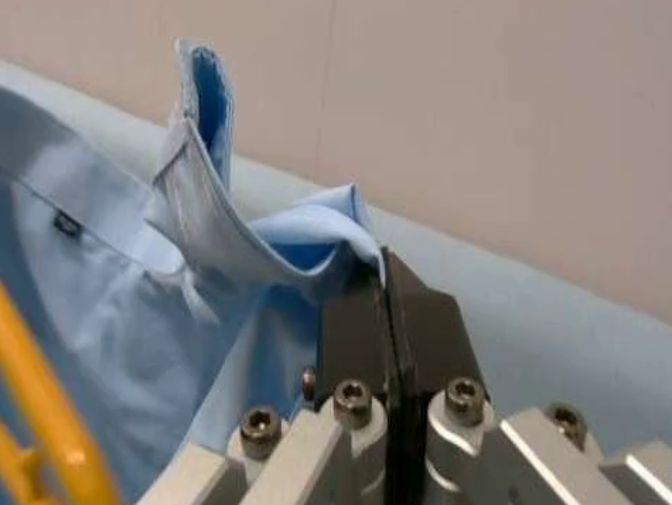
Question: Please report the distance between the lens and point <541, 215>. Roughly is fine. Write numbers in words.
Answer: twenty-two inches

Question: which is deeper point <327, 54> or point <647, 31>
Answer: point <327, 54>

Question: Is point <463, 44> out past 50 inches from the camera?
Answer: no

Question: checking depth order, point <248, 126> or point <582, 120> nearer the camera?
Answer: point <582, 120>

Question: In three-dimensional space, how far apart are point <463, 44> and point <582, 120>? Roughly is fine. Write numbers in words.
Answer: six inches

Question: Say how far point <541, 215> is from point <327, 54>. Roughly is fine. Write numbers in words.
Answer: thirteen inches

